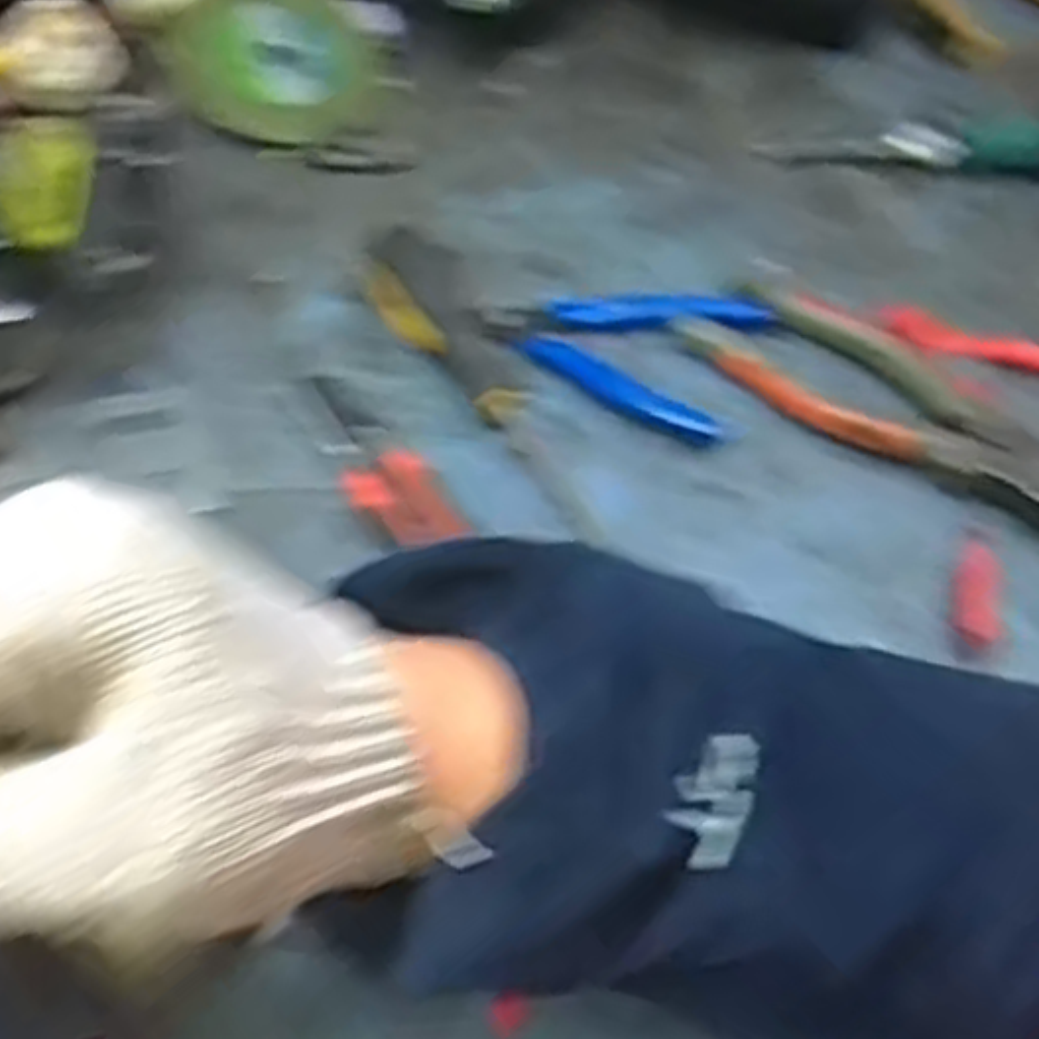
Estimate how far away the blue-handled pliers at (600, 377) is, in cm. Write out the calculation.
Opposite edges: (487, 323), (722, 427)
Real span parallel to the image plane: about 10.9 cm
Span in the image = sqrt((722 - 487)^2 + (427 - 323)^2) = 257 px
Focal length: about 1360 px
Depth = focal length * real span / span in the image = 1360 * 10.9 / 257 = 57.7 cm
